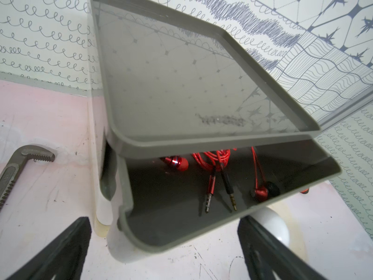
[request] Based on this wrist cam shot, is the grey wrench at 4,189 left of where the TCP is now? True or false?
[reply] true
[request] What's the depth of the grey wrench at 4,189 in this frame, in centimeters?
[reply] about 20.5 centimeters
